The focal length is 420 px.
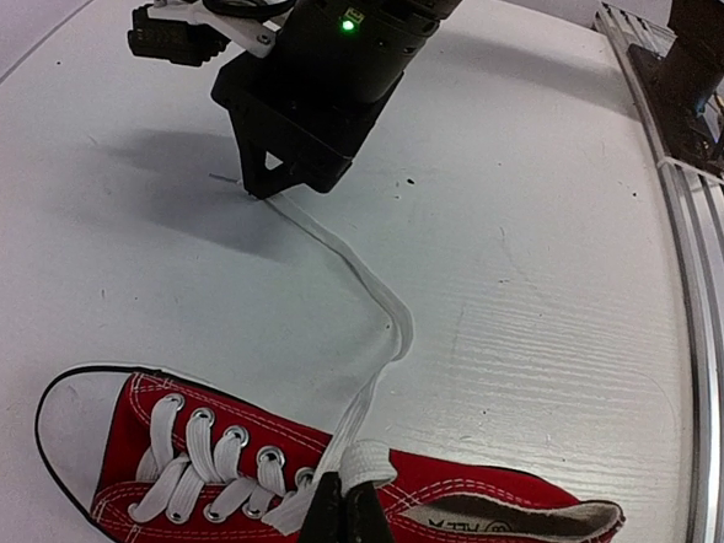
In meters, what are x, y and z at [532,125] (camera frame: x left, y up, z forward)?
(-0.139, 0.118, 0.307)

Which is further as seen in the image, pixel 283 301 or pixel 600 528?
pixel 283 301

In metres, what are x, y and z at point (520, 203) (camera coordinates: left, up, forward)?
(-0.107, 0.046, 0.266)

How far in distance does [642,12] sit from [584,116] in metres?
0.291

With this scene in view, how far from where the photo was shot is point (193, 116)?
0.959ft

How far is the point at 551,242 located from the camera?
0.827 feet

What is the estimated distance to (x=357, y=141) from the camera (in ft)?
0.554

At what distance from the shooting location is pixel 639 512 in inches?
6.69

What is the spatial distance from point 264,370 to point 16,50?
0.557m

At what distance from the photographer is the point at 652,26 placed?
1.350 feet

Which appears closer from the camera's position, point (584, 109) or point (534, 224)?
point (534, 224)

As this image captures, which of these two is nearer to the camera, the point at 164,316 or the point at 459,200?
the point at 164,316

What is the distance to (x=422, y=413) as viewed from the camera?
7.74 inches

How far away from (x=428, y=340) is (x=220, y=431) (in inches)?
4.63

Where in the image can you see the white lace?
(377, 300)

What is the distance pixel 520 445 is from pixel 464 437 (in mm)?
31

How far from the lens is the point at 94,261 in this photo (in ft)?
0.745

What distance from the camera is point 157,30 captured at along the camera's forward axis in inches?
6.52
